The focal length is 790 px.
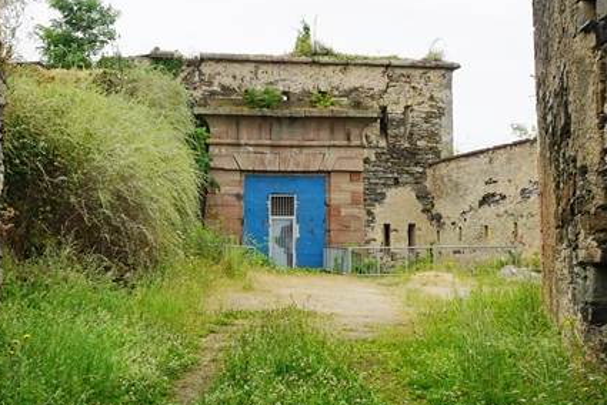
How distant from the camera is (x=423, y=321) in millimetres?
8352

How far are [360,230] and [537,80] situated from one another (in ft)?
32.4

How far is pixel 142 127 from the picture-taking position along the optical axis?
10.7 metres

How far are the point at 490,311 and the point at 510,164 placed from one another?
27.5ft

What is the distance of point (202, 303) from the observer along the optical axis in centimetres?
974

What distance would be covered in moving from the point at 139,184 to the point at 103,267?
3.57ft

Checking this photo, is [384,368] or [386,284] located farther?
[386,284]

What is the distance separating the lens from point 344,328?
28.6ft

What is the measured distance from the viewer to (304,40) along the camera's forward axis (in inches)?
753

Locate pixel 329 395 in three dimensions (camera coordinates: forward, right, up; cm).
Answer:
(564, 18, -135)

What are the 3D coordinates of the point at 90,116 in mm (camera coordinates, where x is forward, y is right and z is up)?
(9608, -2600, 1058)

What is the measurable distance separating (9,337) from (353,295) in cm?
649

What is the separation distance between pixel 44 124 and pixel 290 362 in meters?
4.51

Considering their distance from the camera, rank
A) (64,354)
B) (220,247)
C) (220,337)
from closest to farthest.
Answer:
(64,354) < (220,337) < (220,247)

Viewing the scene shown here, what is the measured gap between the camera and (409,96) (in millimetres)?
18765

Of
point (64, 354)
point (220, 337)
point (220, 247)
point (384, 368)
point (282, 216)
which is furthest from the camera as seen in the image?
point (282, 216)

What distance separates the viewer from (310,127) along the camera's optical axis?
17846 mm

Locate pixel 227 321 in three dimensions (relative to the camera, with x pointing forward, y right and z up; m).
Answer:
(9.08, -0.86, -1.34)

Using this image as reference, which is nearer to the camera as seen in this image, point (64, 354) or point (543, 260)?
point (64, 354)

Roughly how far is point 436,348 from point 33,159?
4.97 metres

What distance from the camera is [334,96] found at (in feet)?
60.2

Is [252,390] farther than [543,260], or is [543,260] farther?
[543,260]

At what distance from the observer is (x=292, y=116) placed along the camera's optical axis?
17.6 metres
